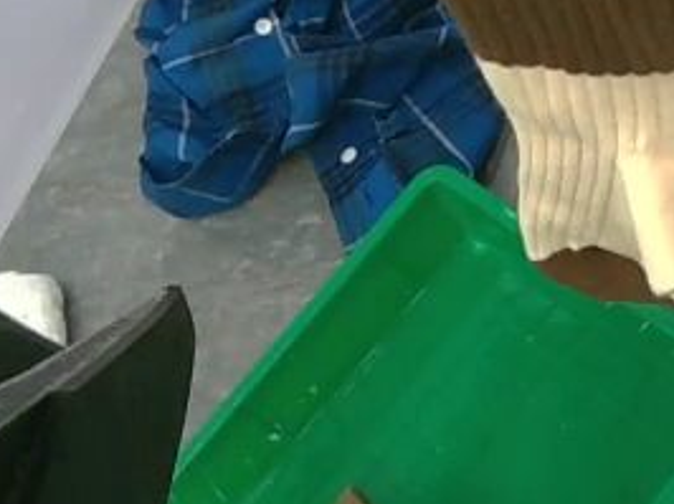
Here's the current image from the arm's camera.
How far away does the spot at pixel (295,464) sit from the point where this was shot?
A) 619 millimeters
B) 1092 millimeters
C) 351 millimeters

A

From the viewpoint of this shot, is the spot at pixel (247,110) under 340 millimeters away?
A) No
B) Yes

A

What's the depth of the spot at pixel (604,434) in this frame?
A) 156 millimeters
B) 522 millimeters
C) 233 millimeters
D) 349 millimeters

B

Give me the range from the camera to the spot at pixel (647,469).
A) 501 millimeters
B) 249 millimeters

A

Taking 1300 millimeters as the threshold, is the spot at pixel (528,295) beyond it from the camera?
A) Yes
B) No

B

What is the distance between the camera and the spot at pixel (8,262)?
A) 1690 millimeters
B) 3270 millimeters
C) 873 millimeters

C

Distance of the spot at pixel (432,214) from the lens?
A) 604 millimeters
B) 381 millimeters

A

